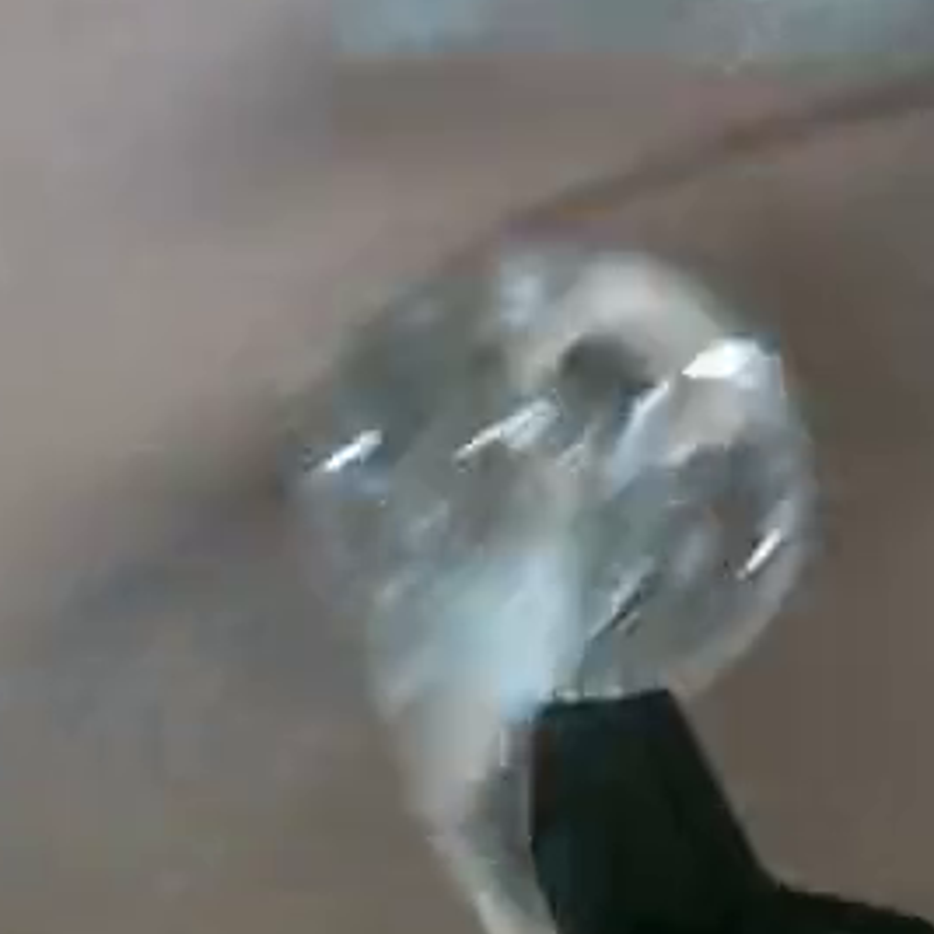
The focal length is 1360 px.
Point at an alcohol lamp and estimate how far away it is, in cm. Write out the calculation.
Location: (561, 491)
Opposite edges: (292, 465), (695, 691)
Span in the image = sqrt((695 - 292)**2 + (691 - 465)**2) = 462 px
Physical span ~ 9.1 cm
Distance = focal length * physical span / span in the image = 1360 * 9.1 / 462 = 26.8 cm
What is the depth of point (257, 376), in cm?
26.3
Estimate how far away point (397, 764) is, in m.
0.277
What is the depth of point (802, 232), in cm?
24.6
